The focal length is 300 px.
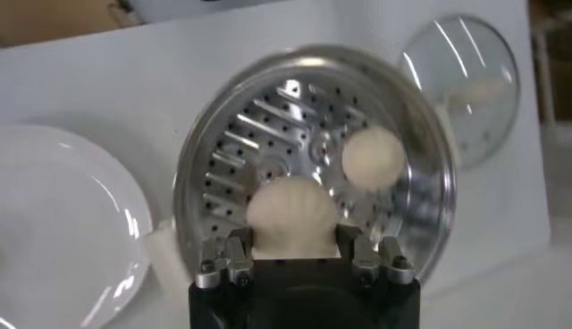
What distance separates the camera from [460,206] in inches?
23.87

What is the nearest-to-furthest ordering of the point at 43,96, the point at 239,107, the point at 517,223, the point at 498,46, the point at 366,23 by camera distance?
the point at 239,107
the point at 43,96
the point at 366,23
the point at 498,46
the point at 517,223

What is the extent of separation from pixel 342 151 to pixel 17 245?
47.5 cm

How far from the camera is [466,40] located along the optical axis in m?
0.571

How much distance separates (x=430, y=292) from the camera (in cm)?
60.8

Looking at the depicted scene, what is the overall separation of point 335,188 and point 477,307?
0.530 metres

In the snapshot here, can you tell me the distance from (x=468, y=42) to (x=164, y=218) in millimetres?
651

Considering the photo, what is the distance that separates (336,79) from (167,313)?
1.475 ft

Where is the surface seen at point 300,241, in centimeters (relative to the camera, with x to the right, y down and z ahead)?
(1.0, 5.5, 22.4)

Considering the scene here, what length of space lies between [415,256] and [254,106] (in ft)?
0.836

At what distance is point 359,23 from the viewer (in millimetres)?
513

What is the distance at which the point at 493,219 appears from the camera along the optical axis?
0.633 metres

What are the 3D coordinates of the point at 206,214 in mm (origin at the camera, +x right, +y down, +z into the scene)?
(-93, 51, 336)

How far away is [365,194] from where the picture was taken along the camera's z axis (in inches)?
14.93

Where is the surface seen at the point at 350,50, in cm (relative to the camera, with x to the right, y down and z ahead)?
(6.1, -11.4, 28.2)

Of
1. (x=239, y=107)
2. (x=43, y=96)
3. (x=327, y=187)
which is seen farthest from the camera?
(x=43, y=96)

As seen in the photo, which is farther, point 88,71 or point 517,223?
point 517,223

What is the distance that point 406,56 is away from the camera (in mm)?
538

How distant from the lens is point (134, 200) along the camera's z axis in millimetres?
434

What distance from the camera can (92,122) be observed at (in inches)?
16.87

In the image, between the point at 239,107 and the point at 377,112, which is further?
the point at 377,112

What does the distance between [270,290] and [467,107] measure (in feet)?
1.886

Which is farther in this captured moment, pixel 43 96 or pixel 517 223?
pixel 517 223
